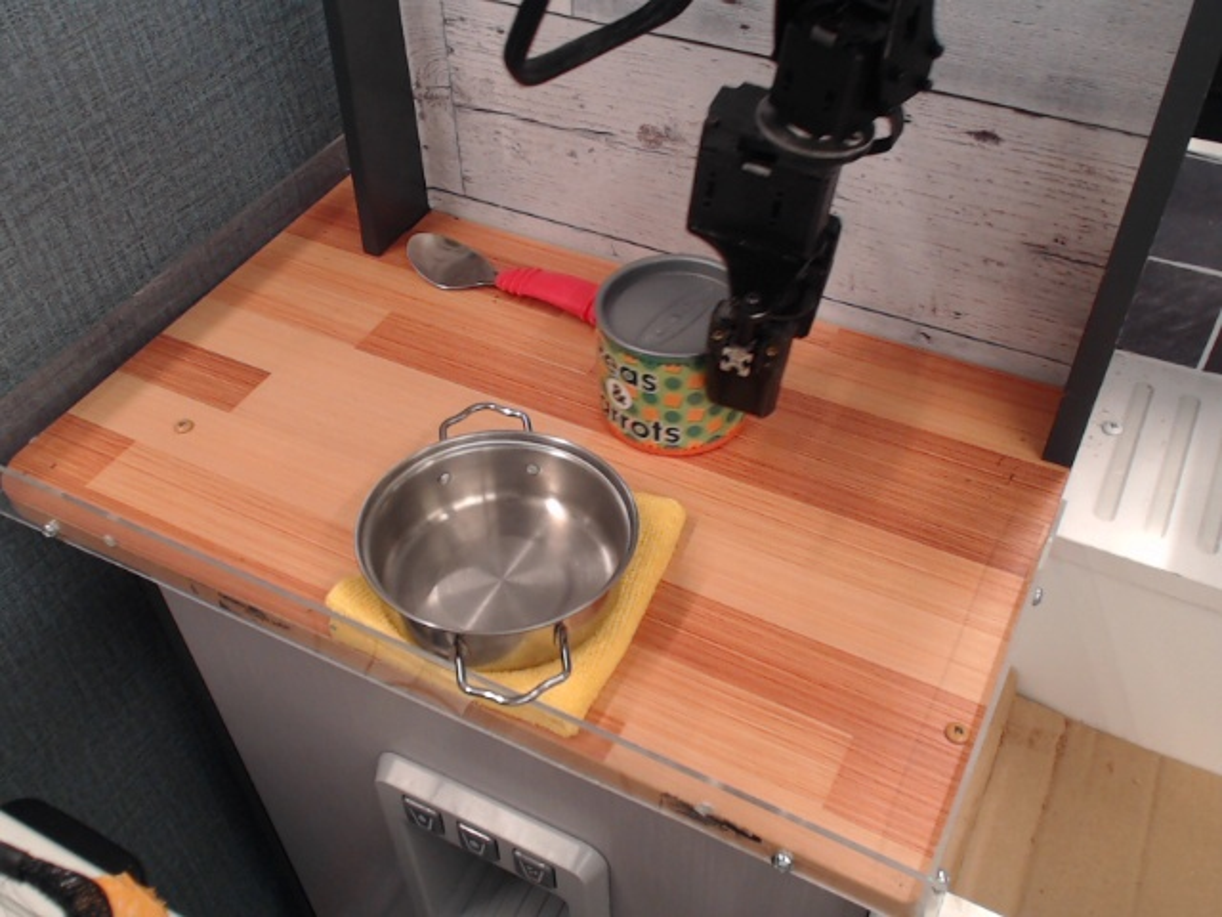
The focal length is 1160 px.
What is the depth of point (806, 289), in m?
0.468
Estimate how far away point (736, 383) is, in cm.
43.5
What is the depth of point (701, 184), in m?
0.405
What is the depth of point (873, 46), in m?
0.356
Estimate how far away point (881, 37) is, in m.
0.359
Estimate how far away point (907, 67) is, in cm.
36.7
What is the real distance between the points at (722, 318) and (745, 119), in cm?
6.7
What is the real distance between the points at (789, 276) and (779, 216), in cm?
2.1
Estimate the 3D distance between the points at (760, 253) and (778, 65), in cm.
6.3
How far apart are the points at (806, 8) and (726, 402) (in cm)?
14.4
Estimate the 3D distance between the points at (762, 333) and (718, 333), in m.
0.016
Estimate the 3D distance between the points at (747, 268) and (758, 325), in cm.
2.0
